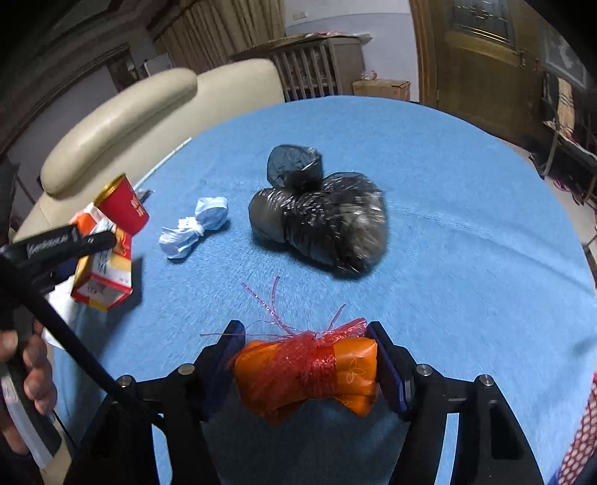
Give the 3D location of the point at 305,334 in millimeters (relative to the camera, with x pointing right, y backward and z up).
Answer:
(2, -101, -33)

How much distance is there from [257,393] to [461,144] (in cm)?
39.3

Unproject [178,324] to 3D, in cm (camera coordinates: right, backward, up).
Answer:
(-10.7, -17.5, -5.4)

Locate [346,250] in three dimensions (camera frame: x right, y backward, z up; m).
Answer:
(0.029, -0.143, 0.007)

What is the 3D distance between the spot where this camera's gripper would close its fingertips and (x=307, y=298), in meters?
0.04

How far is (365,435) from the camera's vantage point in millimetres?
100

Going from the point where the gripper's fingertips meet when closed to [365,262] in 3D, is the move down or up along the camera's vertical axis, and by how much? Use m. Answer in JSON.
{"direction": "up", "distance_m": 0.036}

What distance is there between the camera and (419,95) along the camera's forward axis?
1592 millimetres

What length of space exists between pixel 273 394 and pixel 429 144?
13.69 inches

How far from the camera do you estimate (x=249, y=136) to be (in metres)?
0.40

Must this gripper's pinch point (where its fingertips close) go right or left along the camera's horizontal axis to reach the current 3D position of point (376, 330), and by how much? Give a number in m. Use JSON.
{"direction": "right", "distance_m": 0.034}

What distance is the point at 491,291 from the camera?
0.13 m

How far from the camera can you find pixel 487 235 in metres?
0.15

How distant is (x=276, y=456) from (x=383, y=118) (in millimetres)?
482

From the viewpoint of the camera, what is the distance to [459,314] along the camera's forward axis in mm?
126

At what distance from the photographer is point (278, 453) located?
0.10 metres

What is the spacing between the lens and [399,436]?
0.308 feet

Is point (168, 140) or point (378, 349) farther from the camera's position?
point (168, 140)

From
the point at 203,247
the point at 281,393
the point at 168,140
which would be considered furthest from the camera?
the point at 168,140

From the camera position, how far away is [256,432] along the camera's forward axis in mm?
112

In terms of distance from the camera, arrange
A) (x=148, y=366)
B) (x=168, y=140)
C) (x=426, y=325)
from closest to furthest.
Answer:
(x=426, y=325) → (x=148, y=366) → (x=168, y=140)

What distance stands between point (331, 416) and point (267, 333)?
2.84 inches

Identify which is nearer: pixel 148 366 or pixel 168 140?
pixel 148 366

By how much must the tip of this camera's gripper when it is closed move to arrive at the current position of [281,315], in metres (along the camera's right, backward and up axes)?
(-0.015, -0.031, -0.001)

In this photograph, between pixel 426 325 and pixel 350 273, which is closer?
pixel 426 325

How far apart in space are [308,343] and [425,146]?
12.24 inches

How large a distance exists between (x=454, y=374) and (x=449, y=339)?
0.078 feet
